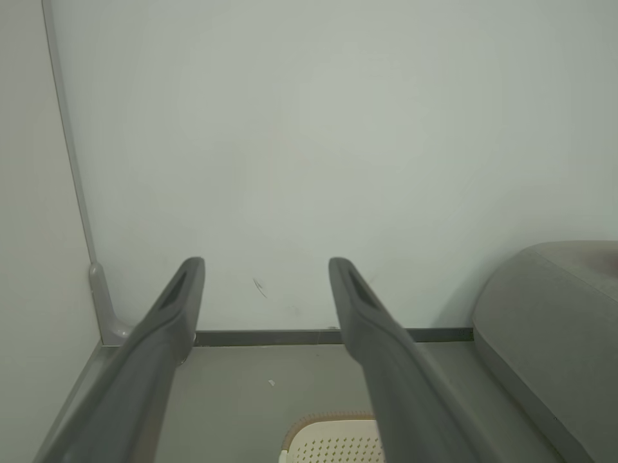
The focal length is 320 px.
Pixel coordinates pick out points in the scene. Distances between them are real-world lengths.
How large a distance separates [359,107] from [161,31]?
353mm

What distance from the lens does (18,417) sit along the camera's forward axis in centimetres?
38.0

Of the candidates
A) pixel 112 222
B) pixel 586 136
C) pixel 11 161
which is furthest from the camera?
pixel 586 136

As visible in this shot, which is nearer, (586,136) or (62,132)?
(62,132)

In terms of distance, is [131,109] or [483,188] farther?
[483,188]

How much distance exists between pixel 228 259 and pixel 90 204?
0.290 metres

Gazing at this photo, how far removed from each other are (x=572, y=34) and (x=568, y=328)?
0.522 m

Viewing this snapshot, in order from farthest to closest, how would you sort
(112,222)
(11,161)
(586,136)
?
(586,136)
(112,222)
(11,161)

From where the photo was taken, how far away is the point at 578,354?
552 mm

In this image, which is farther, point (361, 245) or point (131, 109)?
point (361, 245)

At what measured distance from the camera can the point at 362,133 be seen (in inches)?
23.33

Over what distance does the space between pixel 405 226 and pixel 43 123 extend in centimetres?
68.4

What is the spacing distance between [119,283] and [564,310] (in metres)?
0.854

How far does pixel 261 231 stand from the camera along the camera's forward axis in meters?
0.647

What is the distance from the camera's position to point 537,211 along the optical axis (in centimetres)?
74.0

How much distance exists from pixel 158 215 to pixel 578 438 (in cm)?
82.9

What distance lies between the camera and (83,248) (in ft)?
1.796

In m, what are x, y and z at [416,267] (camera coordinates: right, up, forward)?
(0.248, -0.083, 0.760)

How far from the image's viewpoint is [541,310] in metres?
0.627

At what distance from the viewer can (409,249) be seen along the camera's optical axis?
73.3 cm

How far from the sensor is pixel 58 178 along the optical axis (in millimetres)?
460

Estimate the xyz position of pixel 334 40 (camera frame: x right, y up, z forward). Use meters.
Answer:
(0.043, 0.317, 0.513)

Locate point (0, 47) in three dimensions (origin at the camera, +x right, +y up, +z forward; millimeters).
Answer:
(-375, 226, 321)
